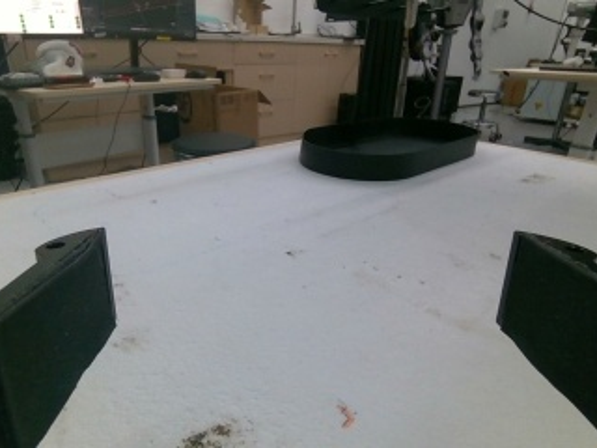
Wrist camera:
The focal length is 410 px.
- What is the Euclidean distance between the point at (275, 182) and the point at (249, 28)?
[A] 287.4cm
[B] 617.4cm
- A
- What is the distance between the camera and the point at (327, 239)?
[A] 59.2cm
[B] 31.3cm
[C] 16.5cm
- B
- Which lies at a shorter distance from the camera: the point at (249, 28) or the point at (424, 428)?
[A] the point at (249, 28)
[B] the point at (424, 428)
- B
